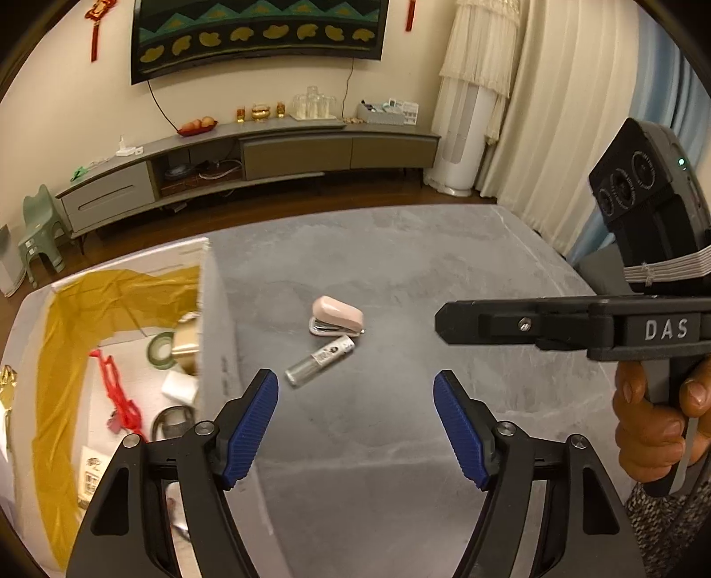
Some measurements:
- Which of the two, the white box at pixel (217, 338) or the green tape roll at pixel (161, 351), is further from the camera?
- the green tape roll
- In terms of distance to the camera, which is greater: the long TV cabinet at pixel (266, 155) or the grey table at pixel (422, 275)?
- the long TV cabinet
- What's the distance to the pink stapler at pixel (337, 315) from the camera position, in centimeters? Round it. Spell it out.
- twenty-nine centimetres
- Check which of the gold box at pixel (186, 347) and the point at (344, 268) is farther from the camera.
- the point at (344, 268)
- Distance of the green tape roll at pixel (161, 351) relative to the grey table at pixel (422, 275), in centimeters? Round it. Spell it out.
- thirty-eight centimetres
